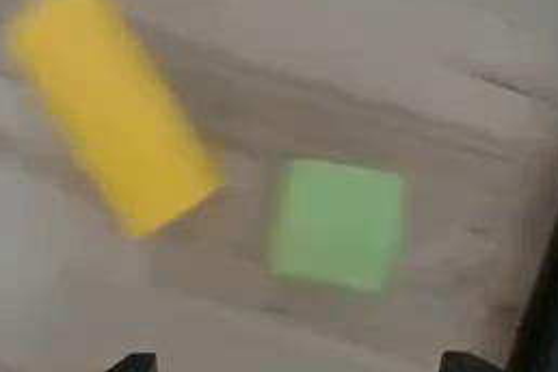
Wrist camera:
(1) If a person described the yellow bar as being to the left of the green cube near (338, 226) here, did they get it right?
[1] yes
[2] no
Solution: [1]
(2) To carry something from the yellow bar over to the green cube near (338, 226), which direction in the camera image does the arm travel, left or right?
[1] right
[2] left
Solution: [1]
